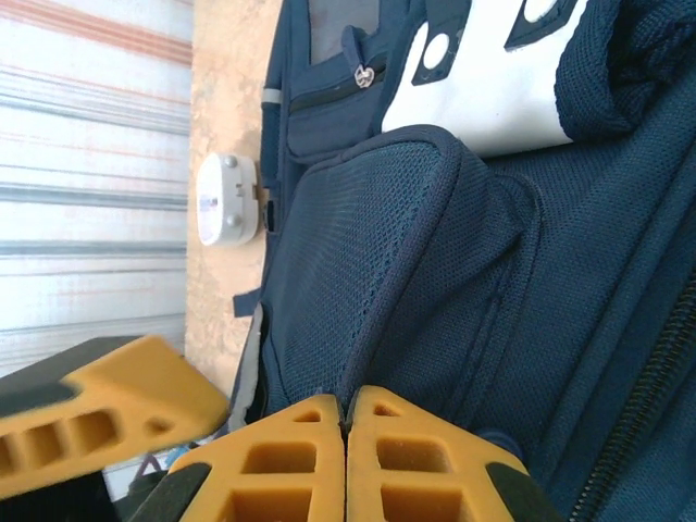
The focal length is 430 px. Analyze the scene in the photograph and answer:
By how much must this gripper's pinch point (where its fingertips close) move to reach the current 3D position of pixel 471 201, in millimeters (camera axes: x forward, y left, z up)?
(4, -28, 47)

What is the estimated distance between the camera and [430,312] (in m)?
0.101

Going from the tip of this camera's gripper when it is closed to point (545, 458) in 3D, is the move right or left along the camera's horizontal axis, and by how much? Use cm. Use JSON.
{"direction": "right", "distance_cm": 5.1}

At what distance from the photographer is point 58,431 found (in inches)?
4.27

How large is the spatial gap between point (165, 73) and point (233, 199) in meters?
0.337

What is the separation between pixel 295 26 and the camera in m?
0.282

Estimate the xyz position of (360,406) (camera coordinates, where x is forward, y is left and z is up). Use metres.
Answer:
(0.082, -0.003, -0.028)

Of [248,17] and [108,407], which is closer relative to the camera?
[108,407]

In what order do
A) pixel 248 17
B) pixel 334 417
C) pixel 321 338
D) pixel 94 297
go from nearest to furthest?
1. pixel 334 417
2. pixel 321 338
3. pixel 248 17
4. pixel 94 297

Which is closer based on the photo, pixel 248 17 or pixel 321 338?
pixel 321 338

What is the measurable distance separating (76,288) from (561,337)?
0.648 meters

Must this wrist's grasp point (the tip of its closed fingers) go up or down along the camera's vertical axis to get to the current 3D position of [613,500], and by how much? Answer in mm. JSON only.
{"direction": "down", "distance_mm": 31}

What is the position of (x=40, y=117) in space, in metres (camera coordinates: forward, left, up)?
(0.540, 0.388, 0.179)

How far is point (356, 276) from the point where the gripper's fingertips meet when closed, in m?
0.031

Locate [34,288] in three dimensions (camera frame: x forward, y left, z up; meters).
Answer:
(0.563, 0.413, -0.040)

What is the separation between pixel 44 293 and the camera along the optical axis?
569 mm

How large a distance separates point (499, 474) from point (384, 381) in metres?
0.041

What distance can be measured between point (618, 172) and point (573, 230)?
1.9 cm

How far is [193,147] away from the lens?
595 mm

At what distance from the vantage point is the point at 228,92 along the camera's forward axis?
1.644 ft

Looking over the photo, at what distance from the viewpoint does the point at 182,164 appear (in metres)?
0.655

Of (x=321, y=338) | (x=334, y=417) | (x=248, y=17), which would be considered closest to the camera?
(x=334, y=417)

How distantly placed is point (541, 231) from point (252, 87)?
41.2cm

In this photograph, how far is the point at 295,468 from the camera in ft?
0.236

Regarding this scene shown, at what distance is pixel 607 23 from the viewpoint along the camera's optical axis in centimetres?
10.7

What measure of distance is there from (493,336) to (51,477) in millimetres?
117

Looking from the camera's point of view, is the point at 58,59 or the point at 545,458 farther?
the point at 58,59
